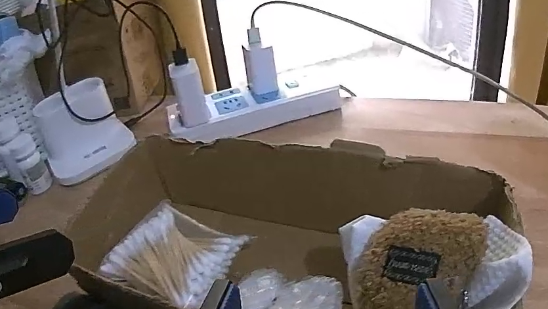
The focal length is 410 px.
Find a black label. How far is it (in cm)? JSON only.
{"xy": [407, 265], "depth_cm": 17.9}
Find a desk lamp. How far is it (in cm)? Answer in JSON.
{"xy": [83, 132], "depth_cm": 39.3}
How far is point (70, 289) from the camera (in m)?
0.263
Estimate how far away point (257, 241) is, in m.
0.290
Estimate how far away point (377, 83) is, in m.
1.991
